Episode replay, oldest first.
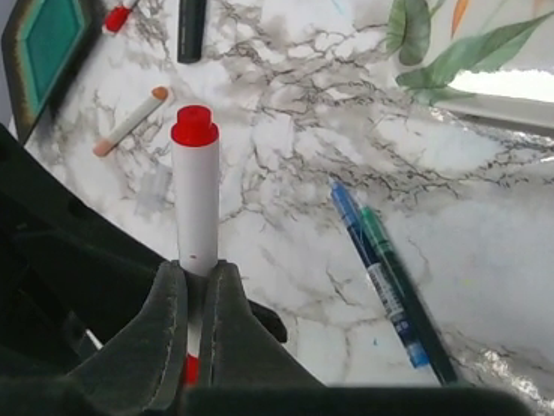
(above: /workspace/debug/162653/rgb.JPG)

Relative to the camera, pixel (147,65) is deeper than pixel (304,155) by 15.6 cm.
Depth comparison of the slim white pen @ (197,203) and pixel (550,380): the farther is pixel (550,380).
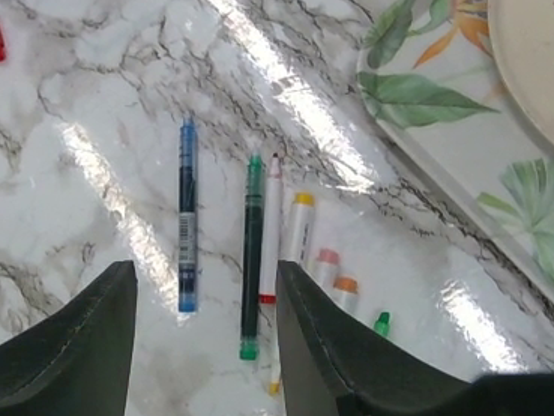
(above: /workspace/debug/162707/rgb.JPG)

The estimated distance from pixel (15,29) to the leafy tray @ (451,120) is 29.2 cm.
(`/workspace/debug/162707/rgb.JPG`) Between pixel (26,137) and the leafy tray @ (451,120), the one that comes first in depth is the leafy tray @ (451,120).
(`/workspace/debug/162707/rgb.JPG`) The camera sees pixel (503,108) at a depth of 32.4 cm.
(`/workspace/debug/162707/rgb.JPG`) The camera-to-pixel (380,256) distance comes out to 32.9 cm.
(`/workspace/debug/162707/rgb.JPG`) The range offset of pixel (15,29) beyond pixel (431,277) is 6.8 cm.
